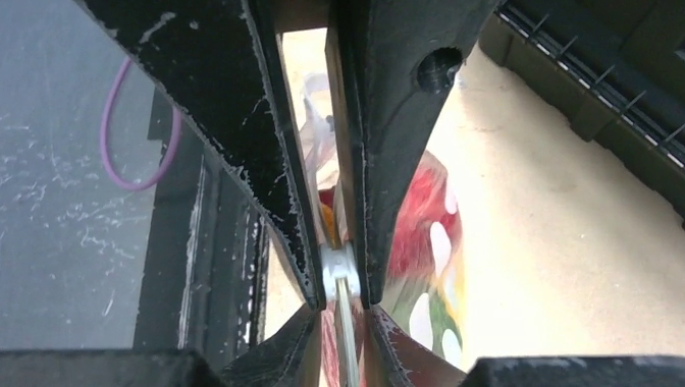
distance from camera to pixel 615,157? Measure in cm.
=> 37.9
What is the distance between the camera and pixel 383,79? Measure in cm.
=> 7.1
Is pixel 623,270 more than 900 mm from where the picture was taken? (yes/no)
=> No
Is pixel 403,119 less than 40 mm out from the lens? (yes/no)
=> No
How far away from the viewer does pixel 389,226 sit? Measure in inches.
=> 4.1
